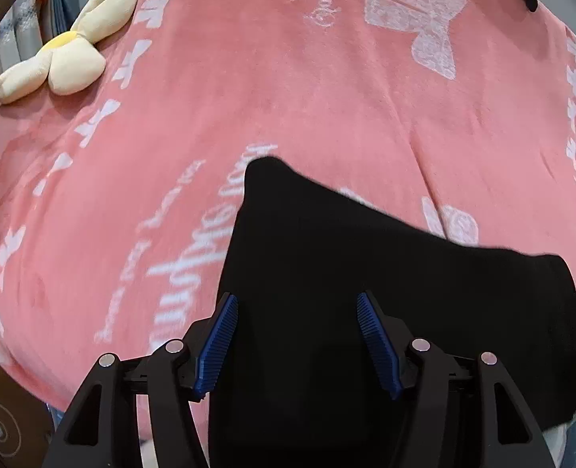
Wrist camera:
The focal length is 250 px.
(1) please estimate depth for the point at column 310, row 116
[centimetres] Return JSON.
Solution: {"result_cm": 31.1}
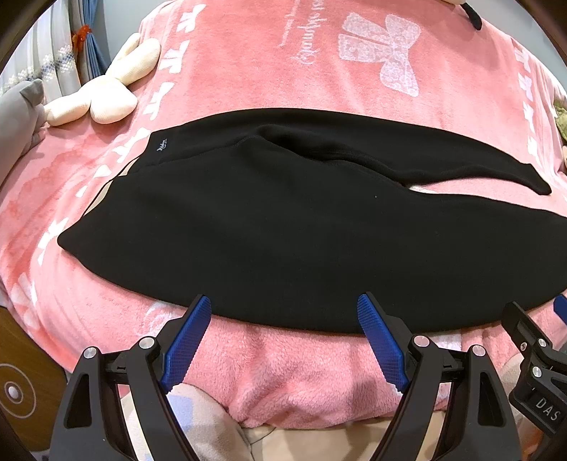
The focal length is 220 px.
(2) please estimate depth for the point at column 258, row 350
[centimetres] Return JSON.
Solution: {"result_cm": 15.8}
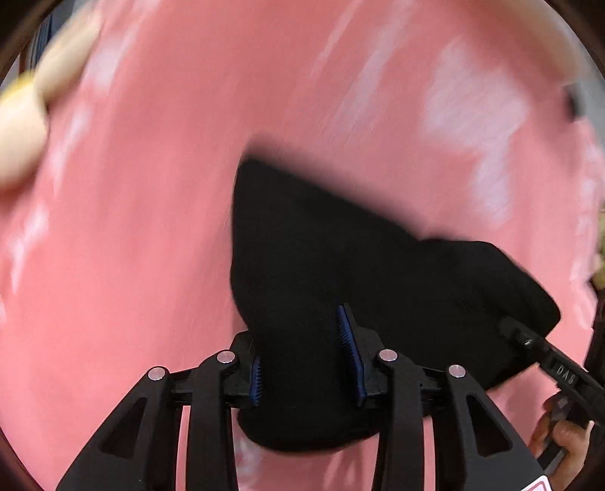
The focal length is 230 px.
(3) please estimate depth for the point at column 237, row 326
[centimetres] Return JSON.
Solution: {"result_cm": 17.5}
